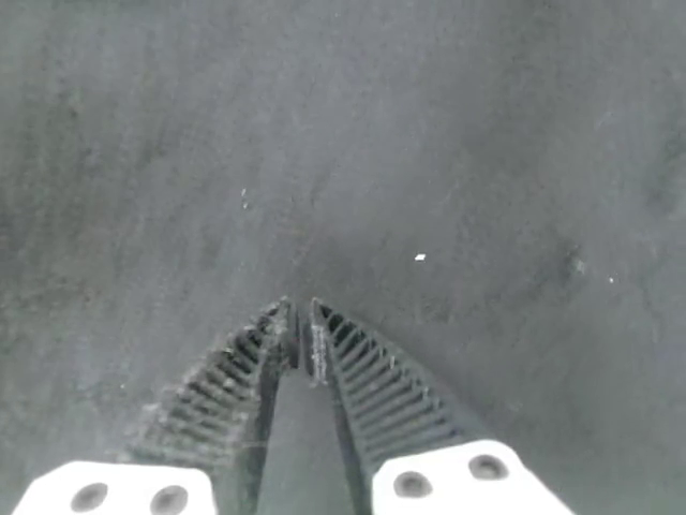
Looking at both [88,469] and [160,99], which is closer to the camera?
[88,469]

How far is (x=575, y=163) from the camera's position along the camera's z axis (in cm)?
14.9

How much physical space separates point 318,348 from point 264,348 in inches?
0.61

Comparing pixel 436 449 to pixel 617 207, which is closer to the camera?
pixel 436 449

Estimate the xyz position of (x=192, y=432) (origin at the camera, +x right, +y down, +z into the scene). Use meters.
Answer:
(-0.025, 0.031, 0.084)

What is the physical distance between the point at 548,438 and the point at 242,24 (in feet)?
0.494

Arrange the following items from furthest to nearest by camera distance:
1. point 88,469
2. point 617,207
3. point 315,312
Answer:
point 617,207
point 315,312
point 88,469

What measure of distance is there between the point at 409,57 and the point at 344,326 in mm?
79

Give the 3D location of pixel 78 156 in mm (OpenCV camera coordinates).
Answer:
(-66, -24, 125)

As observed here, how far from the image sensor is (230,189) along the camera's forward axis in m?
0.132

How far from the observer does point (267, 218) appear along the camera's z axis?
134 millimetres

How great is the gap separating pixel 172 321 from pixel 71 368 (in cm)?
2.7

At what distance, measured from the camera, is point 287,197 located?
0.441 ft

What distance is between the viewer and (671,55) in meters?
0.153

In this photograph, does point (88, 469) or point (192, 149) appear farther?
point (192, 149)

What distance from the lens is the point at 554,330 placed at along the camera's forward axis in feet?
0.492

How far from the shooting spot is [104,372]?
0.128 metres

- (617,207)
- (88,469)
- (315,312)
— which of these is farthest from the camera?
(617,207)

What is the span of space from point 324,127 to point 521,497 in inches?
3.92

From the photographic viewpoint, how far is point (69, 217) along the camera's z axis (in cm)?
12.5

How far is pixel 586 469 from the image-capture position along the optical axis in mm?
154

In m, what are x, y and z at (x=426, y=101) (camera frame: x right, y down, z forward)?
(0.026, -0.043, 0.140)

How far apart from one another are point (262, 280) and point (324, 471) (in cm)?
5.7
